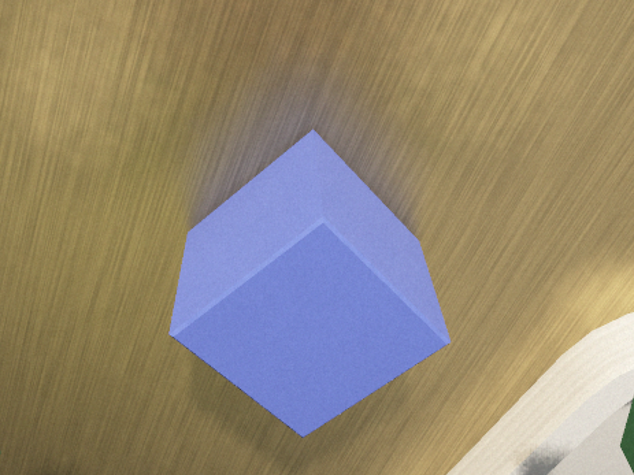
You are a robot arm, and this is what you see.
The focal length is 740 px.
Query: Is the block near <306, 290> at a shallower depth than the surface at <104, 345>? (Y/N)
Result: Y
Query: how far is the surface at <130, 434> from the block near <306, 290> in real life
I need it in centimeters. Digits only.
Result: 8.1
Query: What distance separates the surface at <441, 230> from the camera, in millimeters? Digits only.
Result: 145
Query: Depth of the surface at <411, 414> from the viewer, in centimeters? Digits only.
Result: 17.1
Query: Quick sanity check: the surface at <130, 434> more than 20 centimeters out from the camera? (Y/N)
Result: N
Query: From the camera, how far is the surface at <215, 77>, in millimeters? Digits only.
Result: 126
